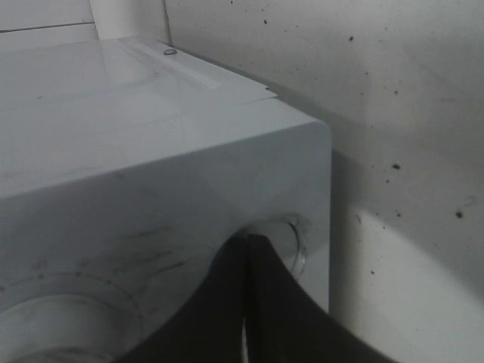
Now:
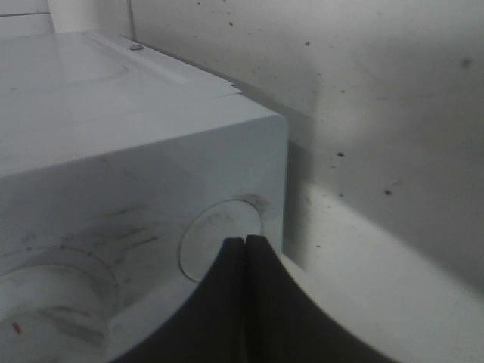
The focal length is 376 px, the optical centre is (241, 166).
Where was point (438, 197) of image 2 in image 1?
out of view
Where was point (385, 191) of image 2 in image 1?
[455, 213]
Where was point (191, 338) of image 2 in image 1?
on the gripper
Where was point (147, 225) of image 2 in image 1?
[172, 249]
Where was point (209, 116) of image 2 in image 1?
[241, 125]
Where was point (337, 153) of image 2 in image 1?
[392, 165]
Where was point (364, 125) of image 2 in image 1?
[425, 131]
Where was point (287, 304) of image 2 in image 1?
on the gripper
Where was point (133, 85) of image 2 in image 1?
[162, 92]
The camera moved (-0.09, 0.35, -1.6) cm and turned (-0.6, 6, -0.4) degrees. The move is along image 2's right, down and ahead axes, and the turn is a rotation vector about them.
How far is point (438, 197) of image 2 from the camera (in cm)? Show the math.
In image 1: out of view, so can't triangulate
Depth: about 11.1 cm
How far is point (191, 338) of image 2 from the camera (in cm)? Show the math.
In image 1: it moves with the camera, so can't triangulate
Depth: about 6.6 cm
